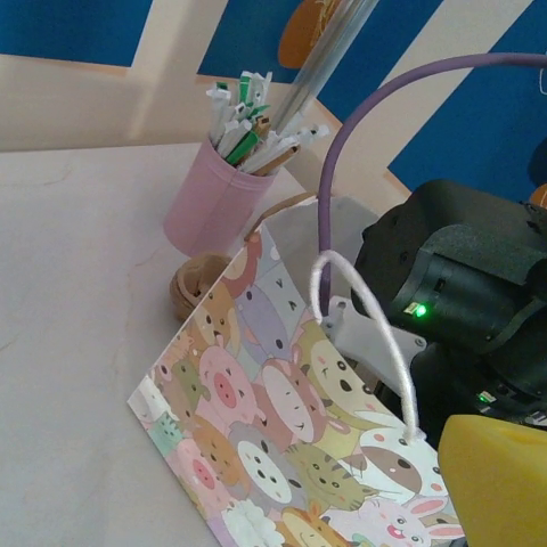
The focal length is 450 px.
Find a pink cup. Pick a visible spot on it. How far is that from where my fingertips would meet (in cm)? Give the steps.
Where the fingertips would meet: pixel (215, 439), depth ~ 9.4 cm
Pink cup: pixel (219, 196), depth ~ 55.7 cm
Forward = object depth - fingertip depth = 55.7 - 9.4 = 46.3 cm
Right of the fingertips ~ 1.3 cm
Down from the fingertips ~ -12.9 cm
Straight-line distance = sqrt(forward**2 + right**2 + down**2) = sqrt(46.3**2 + 1.3**2 + (-12.9)**2) = 48.1 cm
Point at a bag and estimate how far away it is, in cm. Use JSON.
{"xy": [287, 455], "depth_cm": 30.0}
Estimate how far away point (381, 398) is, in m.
0.266
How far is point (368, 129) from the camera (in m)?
0.828
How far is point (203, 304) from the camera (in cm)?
31.2
